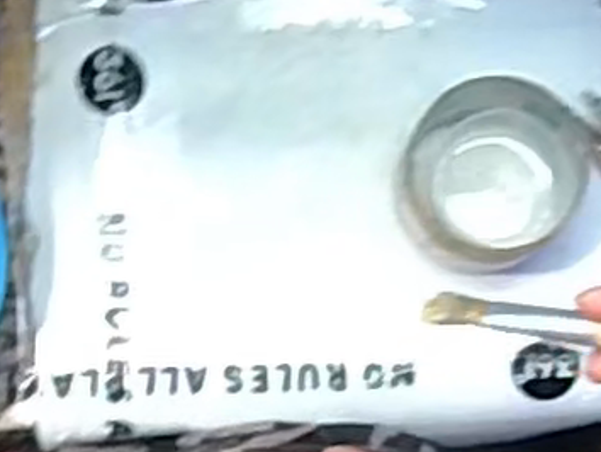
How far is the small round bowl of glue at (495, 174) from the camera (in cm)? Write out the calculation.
Opposite edges: (493, 76), (493, 272)
True size ≈ 9.3 cm
Size in the image = 272 - 76 = 196 px
Focal length ≈ 1150 px
Depth = focal length × true size / size in the image = 1150 × 9.3 / 196 = 54.6 cm
